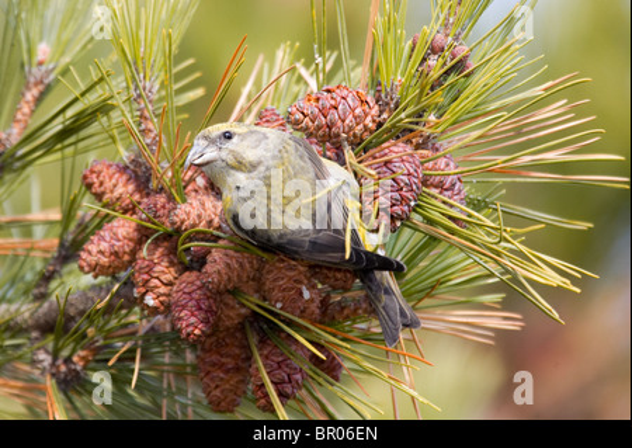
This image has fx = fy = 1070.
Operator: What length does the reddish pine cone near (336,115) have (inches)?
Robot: 1.7 in or so.
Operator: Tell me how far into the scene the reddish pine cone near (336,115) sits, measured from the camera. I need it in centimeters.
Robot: It's 53.4 cm away.
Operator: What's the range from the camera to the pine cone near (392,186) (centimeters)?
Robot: About 52.5 cm.
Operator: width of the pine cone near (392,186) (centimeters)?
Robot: It's about 3.0 cm across.
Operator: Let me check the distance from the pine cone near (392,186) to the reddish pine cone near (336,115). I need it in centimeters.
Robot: approx 4.6 cm
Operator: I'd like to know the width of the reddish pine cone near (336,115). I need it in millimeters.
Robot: 30 mm or so.
